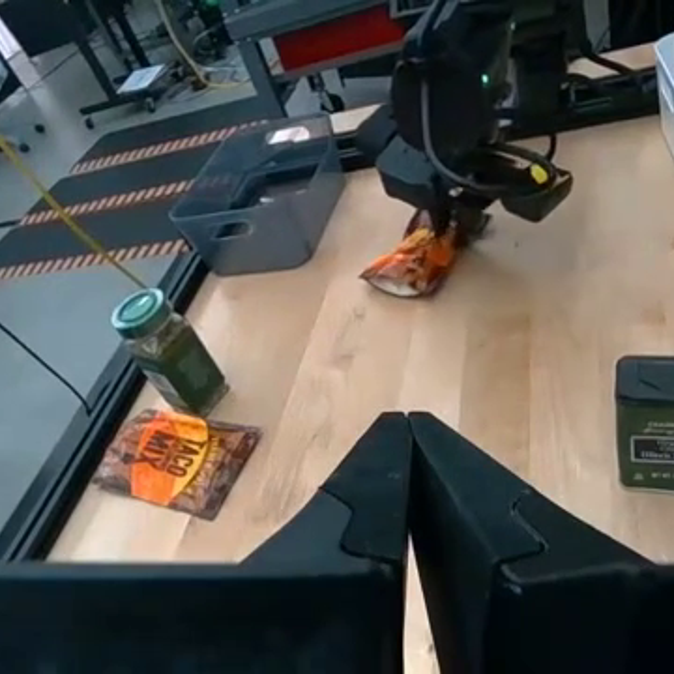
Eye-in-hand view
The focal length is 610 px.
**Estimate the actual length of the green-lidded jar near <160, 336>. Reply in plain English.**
Measured end to end, the green-lidded jar near <160, 336> is approximately 11.3 cm.

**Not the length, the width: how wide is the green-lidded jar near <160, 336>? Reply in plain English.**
Edge to edge, the green-lidded jar near <160, 336> spans 5.1 cm.

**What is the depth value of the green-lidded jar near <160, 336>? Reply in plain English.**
The photo places the green-lidded jar near <160, 336> at a depth of 46.1 cm.

